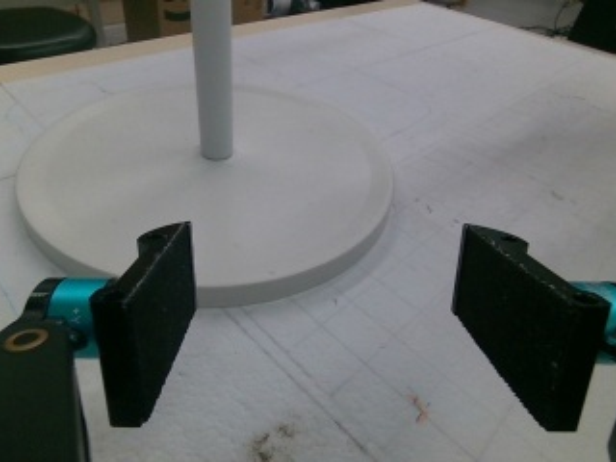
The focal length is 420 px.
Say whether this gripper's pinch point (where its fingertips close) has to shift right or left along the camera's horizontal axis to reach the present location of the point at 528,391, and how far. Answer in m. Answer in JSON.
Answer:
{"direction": "right", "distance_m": 0.039}

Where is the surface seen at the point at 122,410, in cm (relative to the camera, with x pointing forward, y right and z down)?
(7.4, -3.4, 3.3)

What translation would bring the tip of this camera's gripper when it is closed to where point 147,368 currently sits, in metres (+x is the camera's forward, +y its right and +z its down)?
(-0.038, -0.033, 0.018)

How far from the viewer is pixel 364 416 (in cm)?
14.7

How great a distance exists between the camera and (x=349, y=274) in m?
0.199

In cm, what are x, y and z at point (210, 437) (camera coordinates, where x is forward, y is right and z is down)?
(13.4, -3.2, 6.8)

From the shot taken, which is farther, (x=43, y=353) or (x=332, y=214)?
(x=332, y=214)

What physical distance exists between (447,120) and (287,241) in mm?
216

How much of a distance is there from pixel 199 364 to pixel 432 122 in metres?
0.269

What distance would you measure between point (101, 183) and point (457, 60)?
0.412 m

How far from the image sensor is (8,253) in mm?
181

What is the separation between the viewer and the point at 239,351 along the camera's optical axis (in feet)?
0.525

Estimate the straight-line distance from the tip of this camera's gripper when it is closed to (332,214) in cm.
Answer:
10.3

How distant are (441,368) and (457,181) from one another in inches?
5.68

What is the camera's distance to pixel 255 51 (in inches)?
16.60

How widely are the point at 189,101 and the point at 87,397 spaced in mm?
222

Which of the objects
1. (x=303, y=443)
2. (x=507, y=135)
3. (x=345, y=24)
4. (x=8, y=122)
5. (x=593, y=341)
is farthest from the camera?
(x=345, y=24)

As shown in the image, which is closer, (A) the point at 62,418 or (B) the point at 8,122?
(A) the point at 62,418

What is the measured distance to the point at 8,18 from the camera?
0.963m

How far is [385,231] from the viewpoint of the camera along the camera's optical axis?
227mm

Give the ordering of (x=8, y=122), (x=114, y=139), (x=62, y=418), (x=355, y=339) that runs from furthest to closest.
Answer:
(x=8, y=122)
(x=114, y=139)
(x=355, y=339)
(x=62, y=418)

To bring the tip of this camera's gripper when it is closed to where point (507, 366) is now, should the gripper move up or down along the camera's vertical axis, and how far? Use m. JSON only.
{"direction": "down", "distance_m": 0.021}

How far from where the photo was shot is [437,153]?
0.988ft

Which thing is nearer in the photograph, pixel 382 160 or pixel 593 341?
pixel 593 341

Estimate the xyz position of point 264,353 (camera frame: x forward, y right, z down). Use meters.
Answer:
(0.161, -0.017, 0.047)

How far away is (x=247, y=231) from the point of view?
0.197 m

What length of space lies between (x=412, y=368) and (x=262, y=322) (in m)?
0.062
